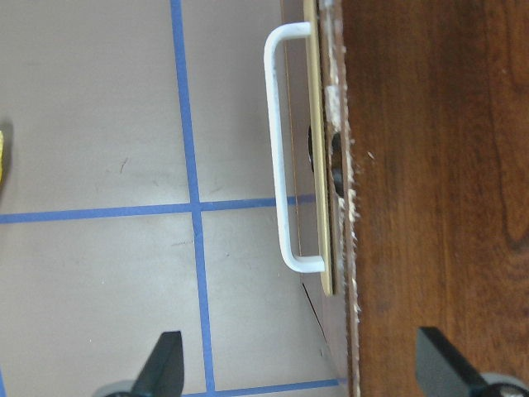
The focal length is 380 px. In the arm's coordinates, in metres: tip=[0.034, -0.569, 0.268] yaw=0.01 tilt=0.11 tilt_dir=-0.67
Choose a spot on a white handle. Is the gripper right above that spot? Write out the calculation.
White handle: at (293, 31)
Spot straight below the gripper: (257, 207)
Offset right in the picture: about 0.016 m
Offset up in the picture: about 0.145 m
Picture right, in the arm's axes = (cos(yaw), sin(yaw)) = (cos(0.01), sin(0.01)) = (1.000, 0.010)
Picture up, in the arm's axes = (-sin(yaw), cos(yaw)) = (-0.010, 1.000)
Move = offset right * picture right + offset up * picture up = 0.016 * (1.000, 0.010) + 0.145 * (-0.010, 1.000) = (0.015, 0.145) m
Target = tip + move = (0.034, -0.569) + (0.015, 0.145) = (0.049, -0.424) m
Distance to move = sqrt(0.015^2 + 0.145^2) = 0.146 m
Lined up (within 0.02 m)? 0.146 >= 0.02, so no
